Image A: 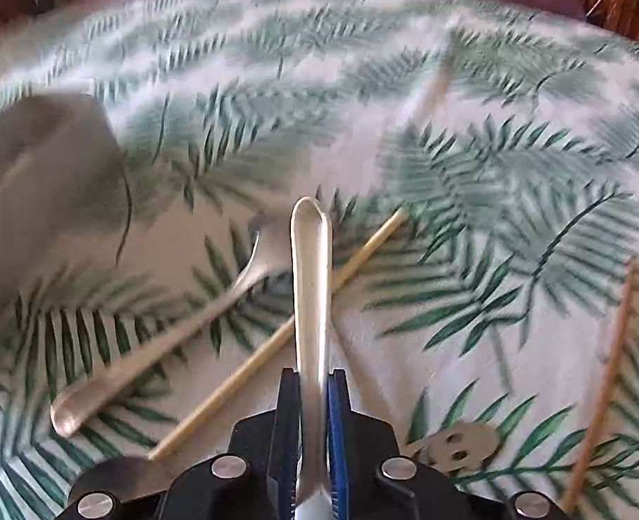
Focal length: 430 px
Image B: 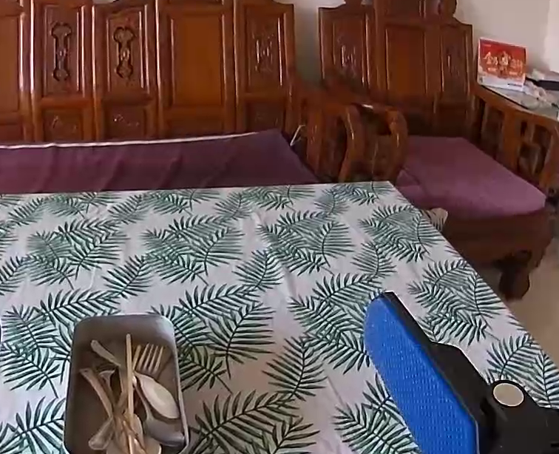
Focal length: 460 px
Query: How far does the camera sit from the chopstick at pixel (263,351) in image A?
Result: 174 mm
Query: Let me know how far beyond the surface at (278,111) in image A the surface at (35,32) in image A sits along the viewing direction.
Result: 361 mm
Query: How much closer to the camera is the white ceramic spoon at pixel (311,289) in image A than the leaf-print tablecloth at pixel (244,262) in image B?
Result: 615 mm
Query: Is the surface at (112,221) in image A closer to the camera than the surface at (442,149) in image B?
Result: yes
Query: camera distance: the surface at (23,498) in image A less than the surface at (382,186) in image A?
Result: yes
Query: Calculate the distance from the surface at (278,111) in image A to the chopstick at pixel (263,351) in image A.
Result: 191 mm
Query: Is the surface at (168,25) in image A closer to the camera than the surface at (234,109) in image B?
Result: yes
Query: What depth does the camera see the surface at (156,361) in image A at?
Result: 177 mm
